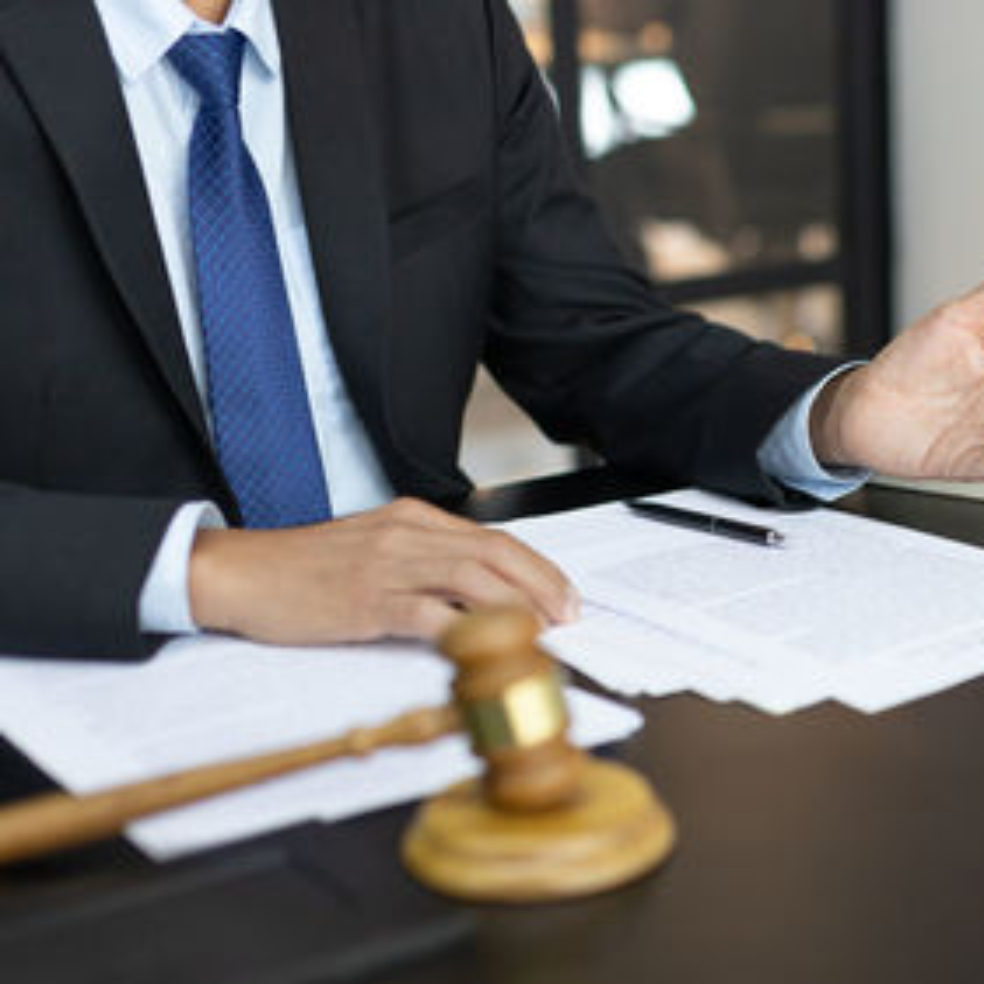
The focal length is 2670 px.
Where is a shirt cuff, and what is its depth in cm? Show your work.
Position in the image: (803, 453)
Edge pixels: (800, 397), (817, 499)
Size in the image = √((817 - 800)² + (499 - 397)²) = 103 px
Actual size ≈ 7.0 cm
Depth = focal length × actual size / size in the image = 2670 × 7.0 / 103 = 181.5 cm
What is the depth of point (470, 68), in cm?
201.1
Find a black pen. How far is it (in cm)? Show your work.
Position in the image: (709, 523)
Edge pixels: (628, 502), (782, 541)
Size in the image = √((782 - 628)² + (541 - 502)²) = 159 px
Actual size ≈ 10.2 cm
Depth = focal length × actual size / size in the image = 2670 × 10.2 / 159 = 171.3 cm
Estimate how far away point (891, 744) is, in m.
1.387
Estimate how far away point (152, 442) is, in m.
1.787
